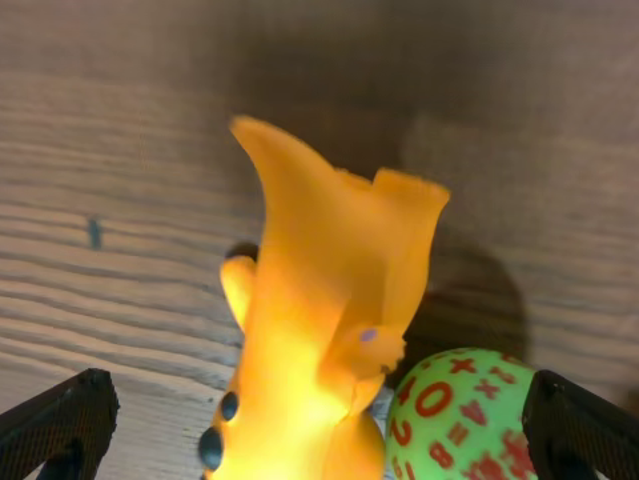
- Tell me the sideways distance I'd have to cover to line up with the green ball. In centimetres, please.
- 4.7 cm right
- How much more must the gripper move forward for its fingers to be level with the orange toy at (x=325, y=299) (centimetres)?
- 4.4 cm
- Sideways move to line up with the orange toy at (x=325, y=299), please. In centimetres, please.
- 0.5 cm right
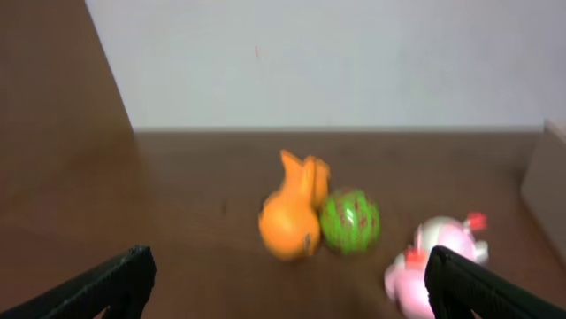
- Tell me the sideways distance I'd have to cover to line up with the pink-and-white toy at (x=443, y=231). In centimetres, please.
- 15.3 cm right
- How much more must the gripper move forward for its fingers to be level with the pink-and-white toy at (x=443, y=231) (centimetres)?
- 14.7 cm
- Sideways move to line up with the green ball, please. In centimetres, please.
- 6.7 cm right
